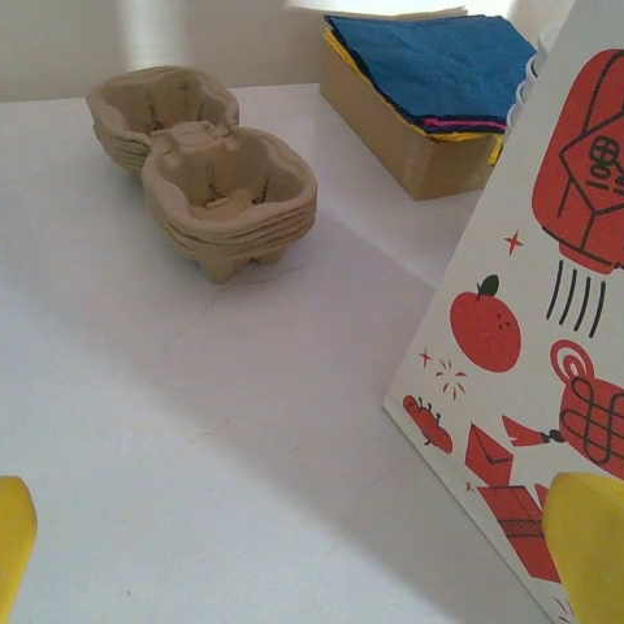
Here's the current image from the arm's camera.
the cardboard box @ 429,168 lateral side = right
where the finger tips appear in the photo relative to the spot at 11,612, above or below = above
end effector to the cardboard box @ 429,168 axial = 0.362 meters
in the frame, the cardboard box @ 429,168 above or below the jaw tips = above
